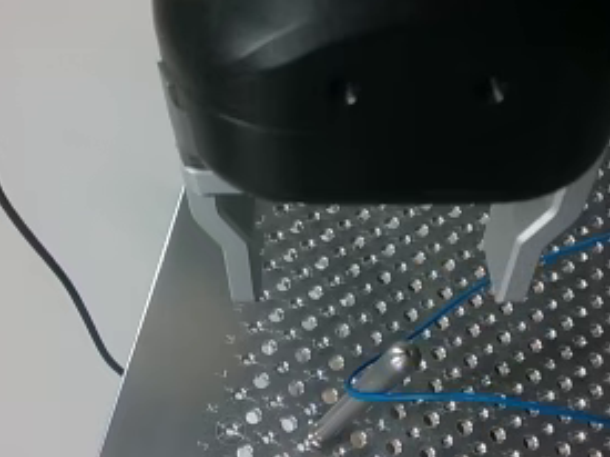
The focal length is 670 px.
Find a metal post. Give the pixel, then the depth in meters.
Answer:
[369, 389], 0.261 meters

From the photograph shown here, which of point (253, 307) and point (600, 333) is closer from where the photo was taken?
point (253, 307)

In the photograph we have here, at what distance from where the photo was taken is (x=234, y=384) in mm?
373

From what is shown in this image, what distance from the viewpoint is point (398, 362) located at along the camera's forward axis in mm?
229

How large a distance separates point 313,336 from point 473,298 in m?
0.107

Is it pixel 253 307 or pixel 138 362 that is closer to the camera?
pixel 138 362

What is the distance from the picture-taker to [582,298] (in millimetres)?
432

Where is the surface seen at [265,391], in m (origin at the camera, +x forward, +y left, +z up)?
(0.374, 0.022, -0.091)

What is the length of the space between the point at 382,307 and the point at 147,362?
0.143 m

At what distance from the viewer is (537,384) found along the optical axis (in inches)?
15.76

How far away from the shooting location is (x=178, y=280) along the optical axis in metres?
0.395

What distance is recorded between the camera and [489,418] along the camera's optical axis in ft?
1.271

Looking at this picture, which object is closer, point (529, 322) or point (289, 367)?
point (289, 367)

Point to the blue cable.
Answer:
[473, 398]

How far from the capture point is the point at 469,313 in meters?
0.414

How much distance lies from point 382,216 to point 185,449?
0.187 meters

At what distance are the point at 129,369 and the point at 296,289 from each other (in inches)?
4.14

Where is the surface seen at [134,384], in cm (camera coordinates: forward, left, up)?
(36.4, 9.2, -8.5)

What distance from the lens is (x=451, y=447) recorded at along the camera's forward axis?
37.6 centimetres
